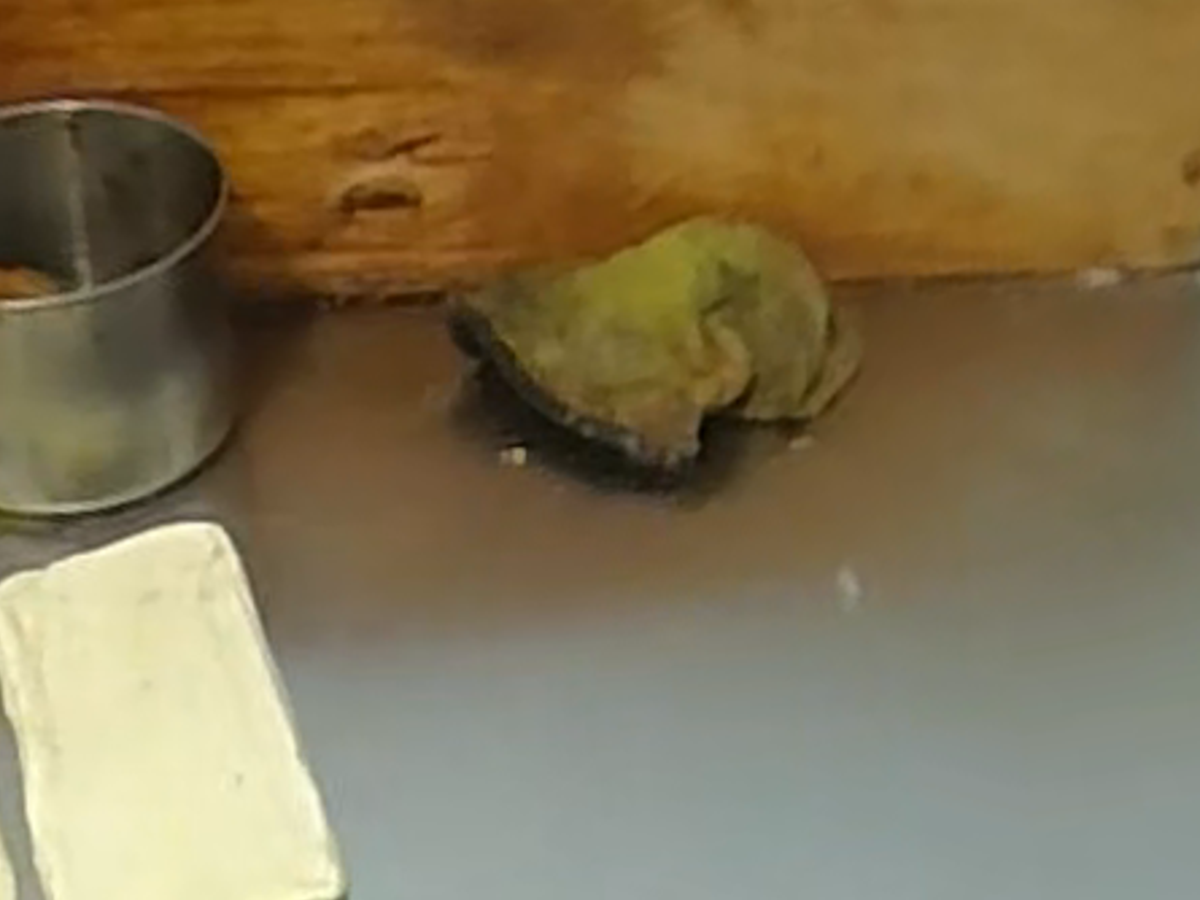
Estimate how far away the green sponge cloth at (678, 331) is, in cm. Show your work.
Edge pixels: (507, 389), (830, 291)
Physical span ≈ 13.7 cm
Span in the image = √((830 - 507)² + (389 - 291)²) = 338 px
Focal length ≈ 2010 px
Distance = focal length × physical span / span in the image = 2010 × 13.7 / 338 = 81.5 cm
